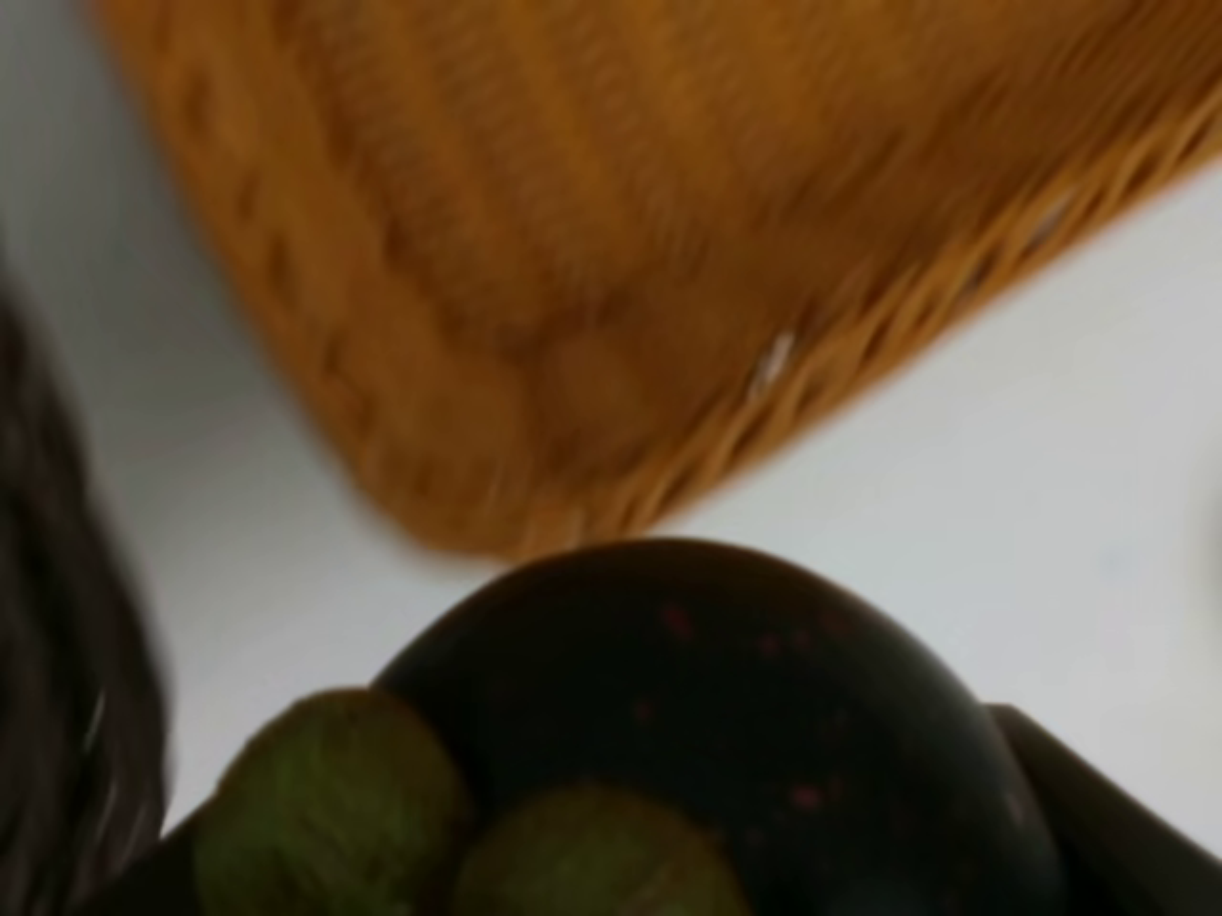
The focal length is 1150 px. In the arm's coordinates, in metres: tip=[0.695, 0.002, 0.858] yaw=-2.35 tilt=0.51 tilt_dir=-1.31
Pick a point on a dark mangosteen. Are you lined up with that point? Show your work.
Dark mangosteen: pixel (737, 716)
Spot straight below the gripper: (652, 746)
Error right in the image ≈ -0.006 m, ignoring height (the point only appears right of the landing spot because of the viewpoint)
Error up in the image ≈ 0.011 m
Image right, in the arm's axes = (cos(yaw), sin(yaw)) = (cos(-2.35), sin(-2.35)) = (-0.703, -0.711)
Image up, in the arm's axes = (-sin(yaw), cos(yaw)) = (0.711, -0.703)
Move = error right × image right + error up × image up = -0.006 × (-0.703, -0.711) + 0.011 × (0.711, -0.703) = (0.012, -0.003) m
Target = tip + move = (0.695, 0.002) + (0.012, -0.003) = (0.707, -0.001) m
Distance to move = √(0.012² + (-0.003)²) = 0.012 m
Lined up (within 0.02 m)? 0.012 < 0.02, so yes
